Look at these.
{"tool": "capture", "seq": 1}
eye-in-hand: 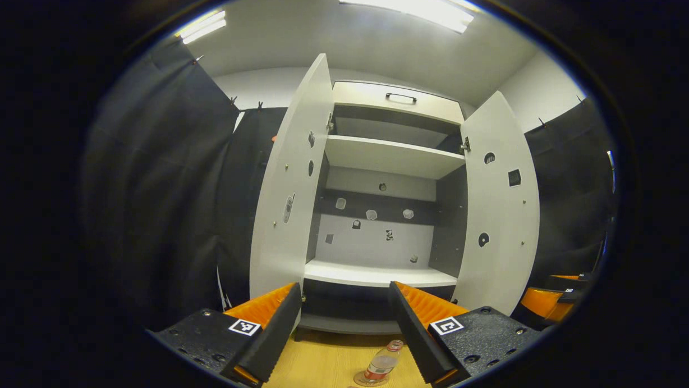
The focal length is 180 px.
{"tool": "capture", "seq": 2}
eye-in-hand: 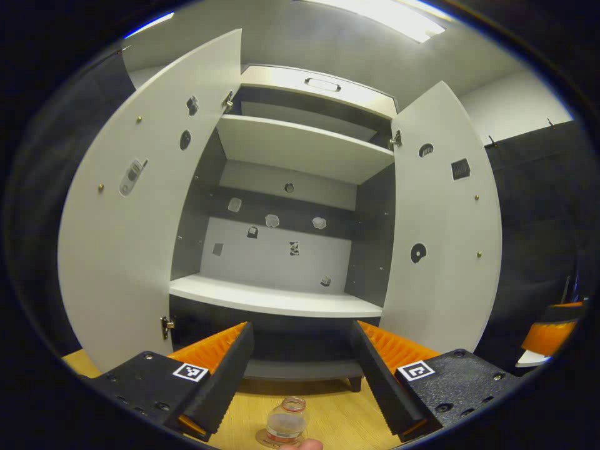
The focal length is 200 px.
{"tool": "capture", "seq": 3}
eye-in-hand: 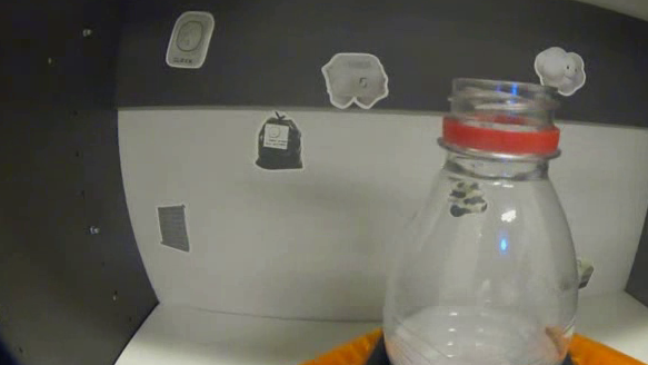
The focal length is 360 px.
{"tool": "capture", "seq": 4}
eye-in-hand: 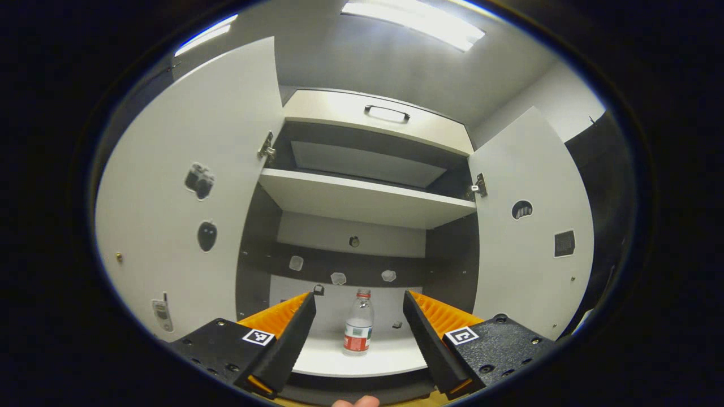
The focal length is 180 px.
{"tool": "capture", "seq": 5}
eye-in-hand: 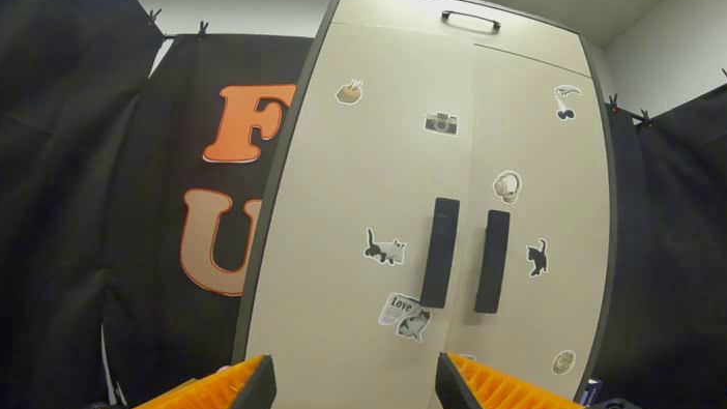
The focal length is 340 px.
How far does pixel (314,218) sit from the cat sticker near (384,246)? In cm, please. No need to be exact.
10 centimetres
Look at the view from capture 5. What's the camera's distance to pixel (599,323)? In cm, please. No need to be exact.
37 centimetres
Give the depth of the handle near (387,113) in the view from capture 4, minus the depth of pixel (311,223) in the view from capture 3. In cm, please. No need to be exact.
10 centimetres
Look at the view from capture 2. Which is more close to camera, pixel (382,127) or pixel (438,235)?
pixel (438,235)
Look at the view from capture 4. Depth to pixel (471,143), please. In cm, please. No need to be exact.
40 centimetres
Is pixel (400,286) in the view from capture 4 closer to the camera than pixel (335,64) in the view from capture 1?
yes
